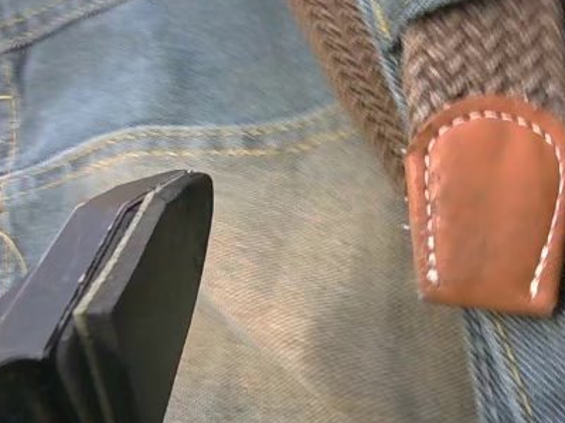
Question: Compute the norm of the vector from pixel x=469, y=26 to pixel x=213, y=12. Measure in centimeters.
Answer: Just about 8.7 centimeters.

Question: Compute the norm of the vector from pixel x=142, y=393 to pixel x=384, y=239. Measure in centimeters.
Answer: Just about 7.2 centimeters.

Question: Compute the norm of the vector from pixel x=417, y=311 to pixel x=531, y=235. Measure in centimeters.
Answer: Just about 3.2 centimeters.

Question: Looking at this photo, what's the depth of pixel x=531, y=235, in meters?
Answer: Somewhere near 0.098 meters.

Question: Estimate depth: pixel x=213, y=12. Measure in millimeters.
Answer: I'd say 167 millimeters.

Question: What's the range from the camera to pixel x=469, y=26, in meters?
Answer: About 0.105 meters from the camera.

